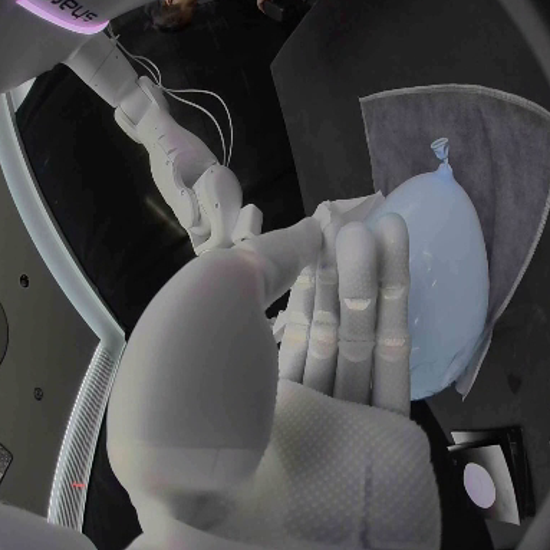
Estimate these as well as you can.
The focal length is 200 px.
the point at (241, 73)/the point at (260, 185) farther from lens: the point at (260, 185)
the point at (236, 75) distance to camera: 842 millimeters
the point at (374, 144) to the point at (236, 98) straight line: 949 millimeters
the point at (260, 185) distance from the point at (104, 374): 1562 millimeters
sensor-to-point at (374, 144) distance: 266 millimeters
distance camera to the point at (104, 374): 1024 millimeters
the point at (415, 152) depth estimate: 200 millimeters
the point at (236, 98) camera distance: 899 millimeters
